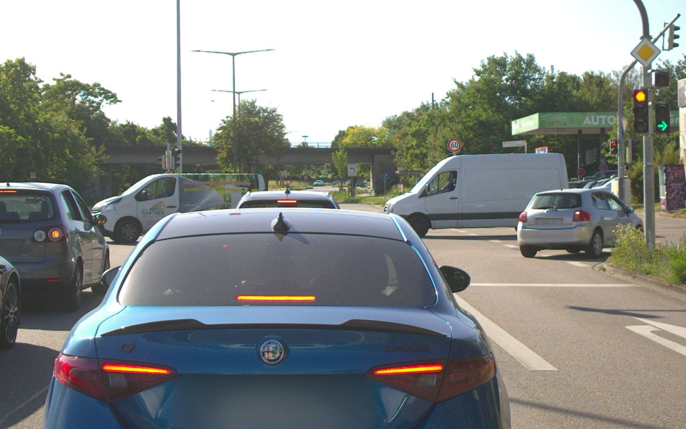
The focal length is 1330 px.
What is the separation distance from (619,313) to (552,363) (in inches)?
210

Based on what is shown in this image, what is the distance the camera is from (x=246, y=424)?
461 cm

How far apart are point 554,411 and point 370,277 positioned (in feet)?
14.7

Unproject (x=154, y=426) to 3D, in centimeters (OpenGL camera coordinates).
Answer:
(-65, -73, -462)

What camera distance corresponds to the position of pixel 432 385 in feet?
15.4

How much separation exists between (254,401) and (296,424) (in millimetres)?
188

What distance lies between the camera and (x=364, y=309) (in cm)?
482

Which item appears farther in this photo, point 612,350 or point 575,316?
point 575,316

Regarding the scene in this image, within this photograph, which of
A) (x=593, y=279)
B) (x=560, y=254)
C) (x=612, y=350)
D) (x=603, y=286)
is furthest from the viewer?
(x=560, y=254)

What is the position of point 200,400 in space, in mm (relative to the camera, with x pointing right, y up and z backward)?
(-471, -610, -4390)

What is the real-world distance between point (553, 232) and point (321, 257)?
23.7m

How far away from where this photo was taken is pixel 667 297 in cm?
1924

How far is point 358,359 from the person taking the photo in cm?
461

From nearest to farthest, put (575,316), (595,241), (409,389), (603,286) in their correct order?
(409,389) → (575,316) → (603,286) → (595,241)

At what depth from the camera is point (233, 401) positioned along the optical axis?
176 inches

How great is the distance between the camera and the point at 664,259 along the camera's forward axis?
77.8ft

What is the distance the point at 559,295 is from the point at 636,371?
319 inches

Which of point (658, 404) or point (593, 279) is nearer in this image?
point (658, 404)

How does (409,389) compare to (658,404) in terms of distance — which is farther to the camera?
(658,404)

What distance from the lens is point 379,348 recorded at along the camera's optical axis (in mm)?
4548

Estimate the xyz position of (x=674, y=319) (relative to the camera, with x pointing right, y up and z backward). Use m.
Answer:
(4.02, -1.26, -16.17)

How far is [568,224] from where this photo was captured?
92.5 feet

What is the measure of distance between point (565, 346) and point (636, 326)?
2.37 meters
